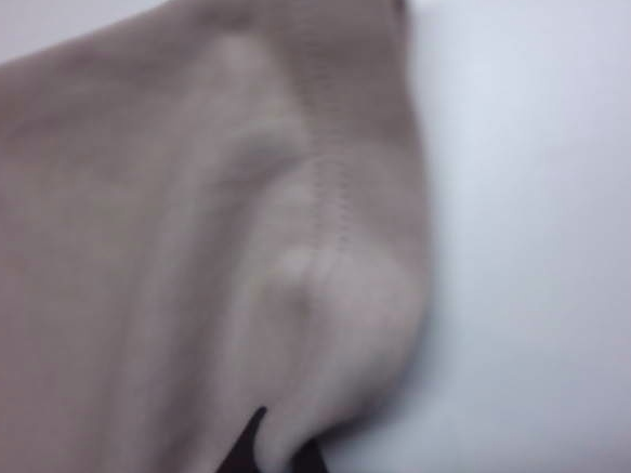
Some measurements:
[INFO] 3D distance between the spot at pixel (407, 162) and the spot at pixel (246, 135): 3.8 cm
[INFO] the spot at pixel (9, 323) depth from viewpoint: 13.3 cm
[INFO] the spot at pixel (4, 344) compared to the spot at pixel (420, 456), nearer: the spot at pixel (420, 456)
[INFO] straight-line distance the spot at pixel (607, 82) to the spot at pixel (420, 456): 8.6 cm
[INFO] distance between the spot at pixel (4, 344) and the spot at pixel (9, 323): 0.6 cm
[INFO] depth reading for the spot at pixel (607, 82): 10.0 cm
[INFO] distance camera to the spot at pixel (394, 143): 10.9 cm
